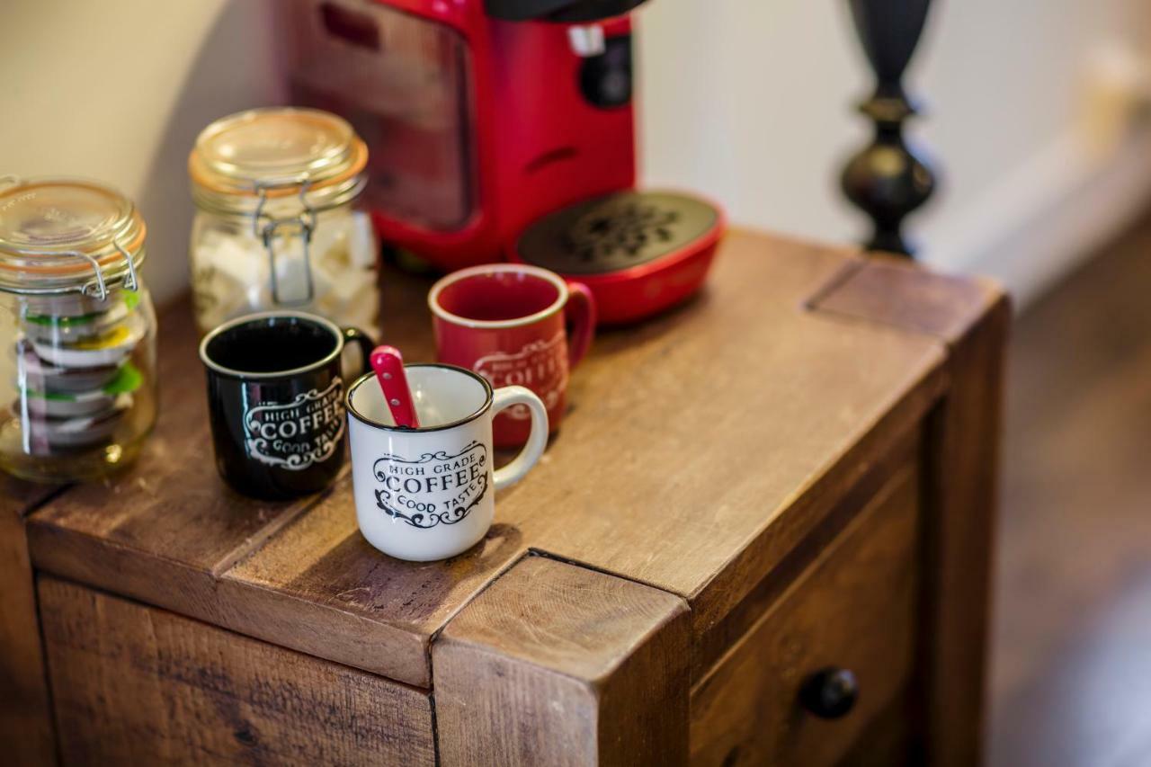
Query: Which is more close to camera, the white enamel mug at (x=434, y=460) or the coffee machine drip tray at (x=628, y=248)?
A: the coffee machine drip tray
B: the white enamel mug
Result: B
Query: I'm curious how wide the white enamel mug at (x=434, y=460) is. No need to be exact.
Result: 0.1 m
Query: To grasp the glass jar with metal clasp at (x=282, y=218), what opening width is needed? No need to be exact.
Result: 0.1 m
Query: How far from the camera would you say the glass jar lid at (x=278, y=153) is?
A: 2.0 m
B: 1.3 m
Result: B
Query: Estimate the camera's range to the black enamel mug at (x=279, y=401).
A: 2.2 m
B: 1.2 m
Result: B
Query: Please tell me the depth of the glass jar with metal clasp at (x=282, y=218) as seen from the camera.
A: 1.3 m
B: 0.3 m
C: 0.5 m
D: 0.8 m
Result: A
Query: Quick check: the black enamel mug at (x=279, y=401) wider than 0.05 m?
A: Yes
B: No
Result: A
